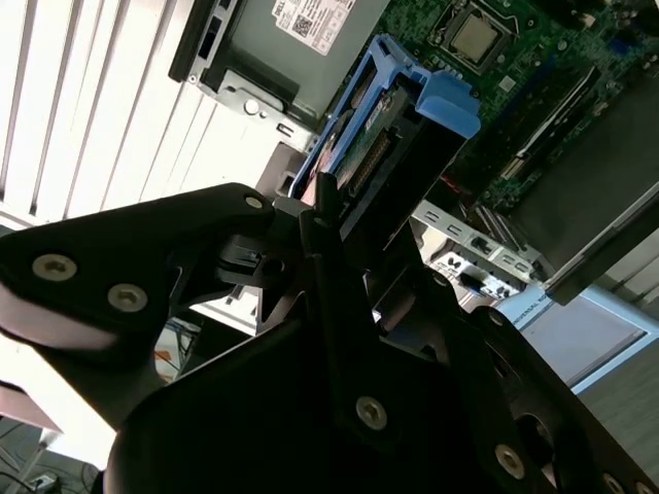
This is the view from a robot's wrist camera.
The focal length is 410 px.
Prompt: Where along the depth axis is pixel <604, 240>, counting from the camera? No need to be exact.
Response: 32 centimetres

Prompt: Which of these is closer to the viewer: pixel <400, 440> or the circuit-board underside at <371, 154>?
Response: pixel <400, 440>

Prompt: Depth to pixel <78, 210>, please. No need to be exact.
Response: 52 centimetres

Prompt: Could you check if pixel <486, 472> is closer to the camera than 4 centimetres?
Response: no

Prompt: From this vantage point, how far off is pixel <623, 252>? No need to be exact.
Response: 32 centimetres

